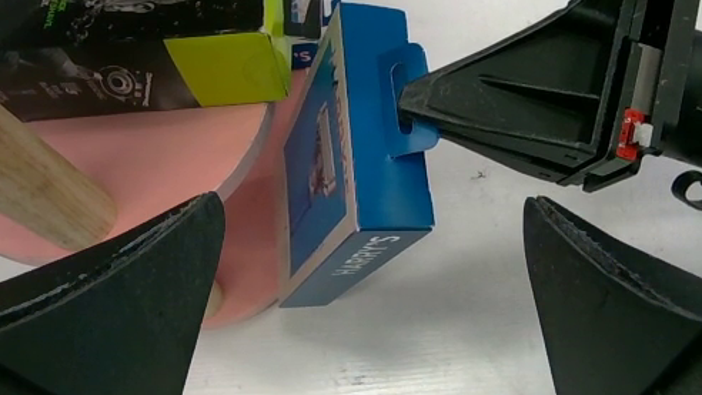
Along the approach direction, how far must the gripper still advance to reach the blue cardboard razor pack at column 357, row 177? Round it.

0.05 meters

I need to center on the blue cardboard razor pack at column 357, row 177. Shift left or right?

left

